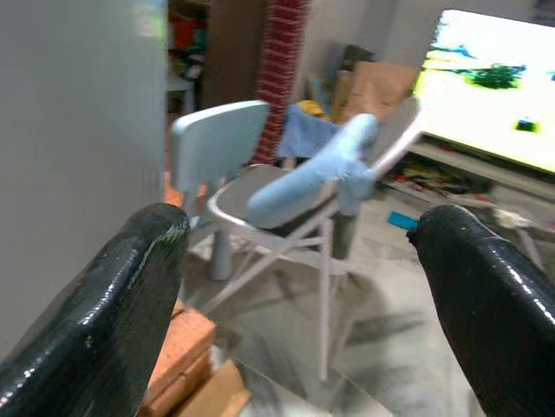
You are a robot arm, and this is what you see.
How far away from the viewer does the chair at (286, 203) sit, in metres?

0.729

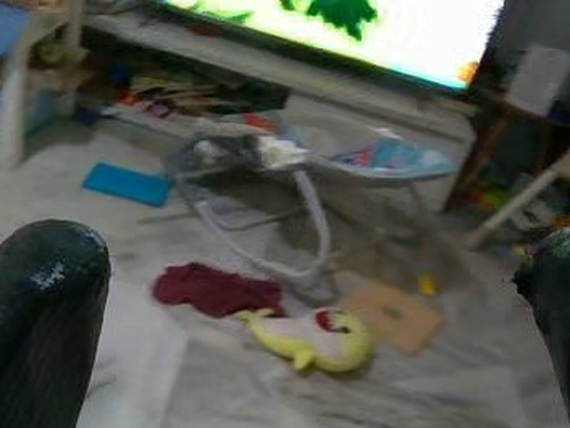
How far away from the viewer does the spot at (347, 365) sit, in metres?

1.268

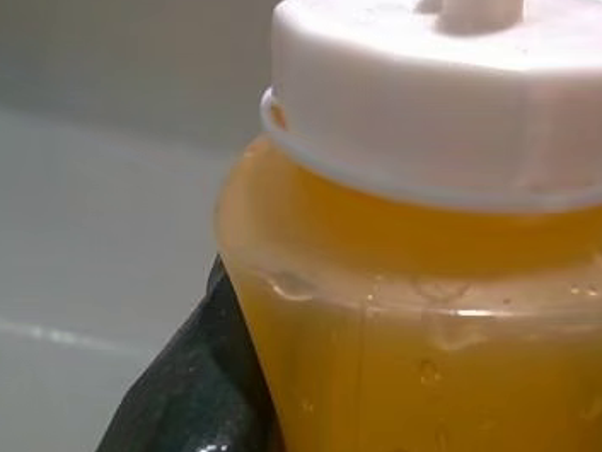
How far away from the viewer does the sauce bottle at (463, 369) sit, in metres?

0.054

